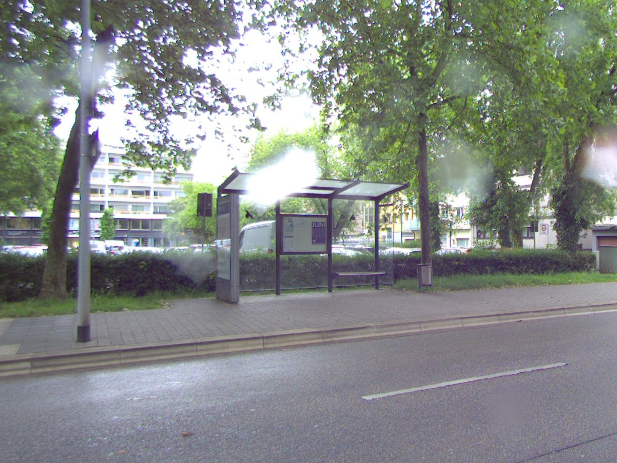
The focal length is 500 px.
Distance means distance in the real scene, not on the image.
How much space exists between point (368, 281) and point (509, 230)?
49.3 ft

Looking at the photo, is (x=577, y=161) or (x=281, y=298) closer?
(x=281, y=298)

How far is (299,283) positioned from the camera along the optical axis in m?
15.2

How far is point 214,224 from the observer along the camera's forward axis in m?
12.1

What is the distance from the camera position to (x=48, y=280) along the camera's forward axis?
11578mm

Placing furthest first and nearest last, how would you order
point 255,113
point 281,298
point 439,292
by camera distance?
point 255,113
point 439,292
point 281,298

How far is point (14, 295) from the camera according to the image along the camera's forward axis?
12.4 meters

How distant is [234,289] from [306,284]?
276 cm

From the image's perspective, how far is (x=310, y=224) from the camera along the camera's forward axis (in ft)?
44.0

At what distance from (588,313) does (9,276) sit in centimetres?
1335

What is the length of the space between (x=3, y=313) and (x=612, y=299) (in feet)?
42.4

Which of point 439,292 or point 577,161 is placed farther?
point 577,161

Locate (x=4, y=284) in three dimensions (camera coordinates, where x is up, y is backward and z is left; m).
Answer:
(-1.16, -12.39, 6.88)

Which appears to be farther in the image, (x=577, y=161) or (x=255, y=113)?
(x=577, y=161)

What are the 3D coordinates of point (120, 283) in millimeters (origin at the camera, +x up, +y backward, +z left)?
(-1263, -13373, 4721)

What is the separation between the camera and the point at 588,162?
63.0 ft

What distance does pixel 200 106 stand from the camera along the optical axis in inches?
471

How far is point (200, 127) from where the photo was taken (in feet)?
39.9

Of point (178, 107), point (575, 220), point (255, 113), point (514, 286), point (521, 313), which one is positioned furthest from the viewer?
point (575, 220)

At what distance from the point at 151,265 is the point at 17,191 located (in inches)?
1945

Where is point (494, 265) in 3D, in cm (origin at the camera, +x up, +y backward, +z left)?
(-127, -1846, -722)

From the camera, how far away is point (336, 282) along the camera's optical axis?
15978 mm

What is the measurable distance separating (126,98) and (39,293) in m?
7.01
